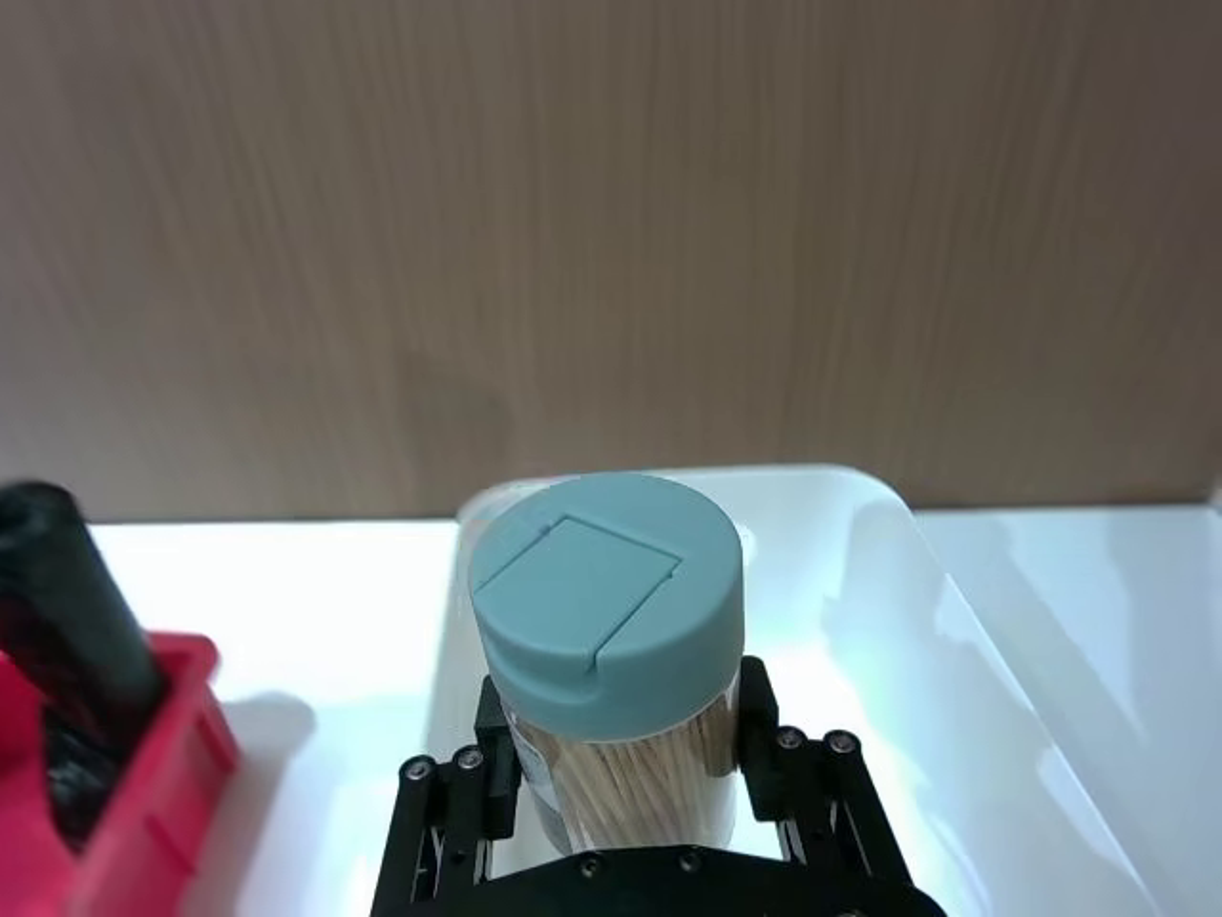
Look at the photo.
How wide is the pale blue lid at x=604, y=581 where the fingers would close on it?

41 mm

